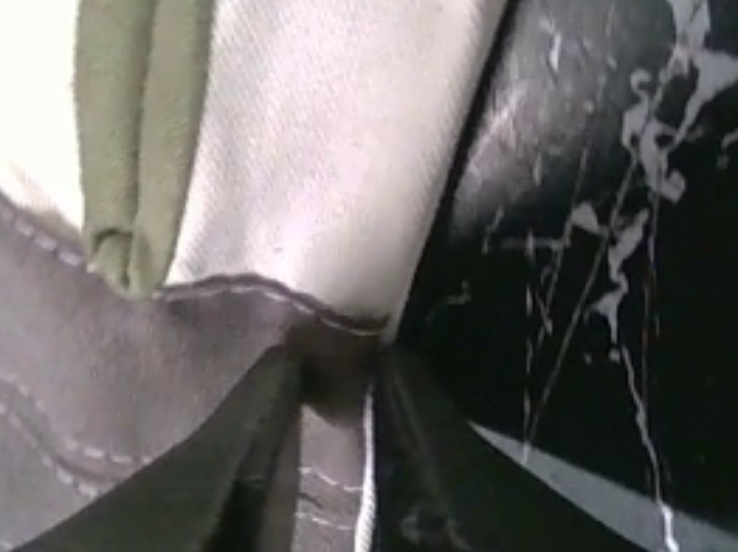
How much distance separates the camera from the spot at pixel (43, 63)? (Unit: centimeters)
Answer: 13.4
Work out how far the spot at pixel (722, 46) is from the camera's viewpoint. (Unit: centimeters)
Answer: 10.9
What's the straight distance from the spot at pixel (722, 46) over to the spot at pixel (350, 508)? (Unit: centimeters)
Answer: 8.6
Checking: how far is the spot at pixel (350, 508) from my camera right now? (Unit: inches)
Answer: 6.4
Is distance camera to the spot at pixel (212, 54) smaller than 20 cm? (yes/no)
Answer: yes
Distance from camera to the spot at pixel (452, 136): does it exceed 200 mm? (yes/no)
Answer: no
